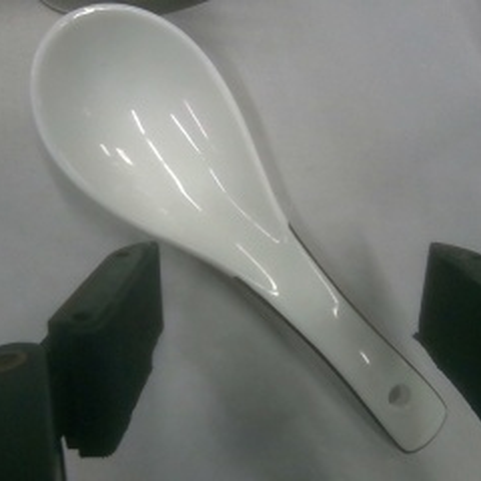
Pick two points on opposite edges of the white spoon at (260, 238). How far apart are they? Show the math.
Actual size ~ 13.2 cm
Edge pixels: (52, 30), (442, 420)
Apparent size = sqrt((442 - 52)**2 + (420 - 30)**2) = 552 px
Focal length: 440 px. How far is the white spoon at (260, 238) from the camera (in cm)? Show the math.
Distance = focal length * actual size / apparent size = 440 * 13.2 / 552 = 10.5 cm
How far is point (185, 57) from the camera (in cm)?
9.9
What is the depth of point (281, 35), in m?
0.120
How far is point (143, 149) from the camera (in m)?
0.102
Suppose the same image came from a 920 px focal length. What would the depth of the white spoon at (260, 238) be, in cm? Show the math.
Distance = focal length * actual size / apparent size = 920 * 13.2 / 552 = 22.0 cm
